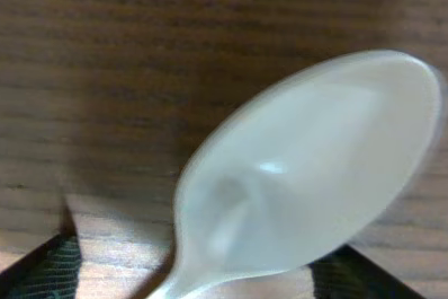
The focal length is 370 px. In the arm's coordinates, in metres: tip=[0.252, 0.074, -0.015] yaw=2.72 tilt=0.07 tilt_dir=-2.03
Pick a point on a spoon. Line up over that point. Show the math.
Spoon: pixel (304, 165)
Where the gripper would land: (187, 253)
Offset right in the image ≈ 0.026 m
Offset up in the image ≈ 0.028 m
Image right, in the arm's axes = (cos(yaw), sin(yaw)) = (cos(2.72), sin(2.72)) = (-0.912, 0.409)
Image up, in the arm's axes = (-sin(yaw), cos(yaw)) = (-0.409, -0.912)
Move = offset right · image right + offset up · image up = 0.026 · (-0.912, 0.409) + 0.028 · (-0.409, -0.912) = (-0.035, -0.015) m
Target = tip + move = (0.252, 0.074) + (-0.035, -0.015) = (0.217, 0.059) m
Length of the move = √((-0.035)² + (-0.015)²) = 0.038 m
Lined up before moving (within 0.02 m)? 0.038 ≥ 0.02, so no
